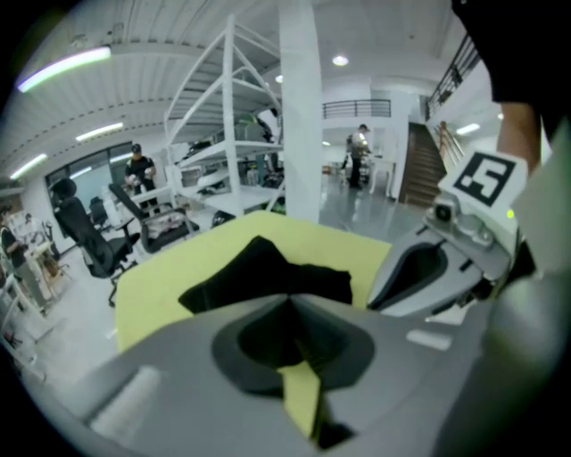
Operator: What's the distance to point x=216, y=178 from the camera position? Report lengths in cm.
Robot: 115.7
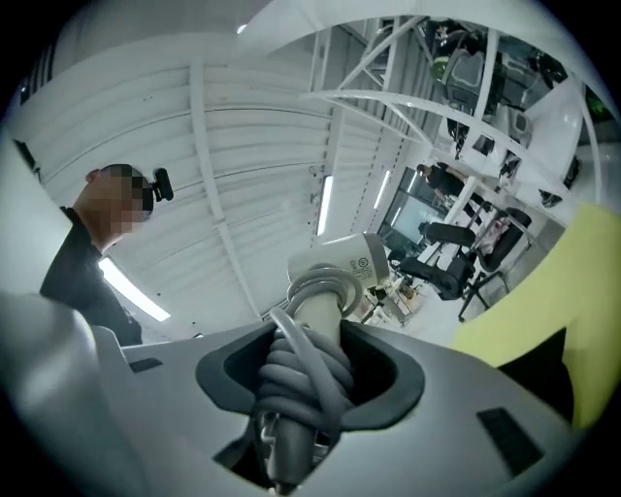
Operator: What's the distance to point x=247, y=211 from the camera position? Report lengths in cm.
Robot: 197.0
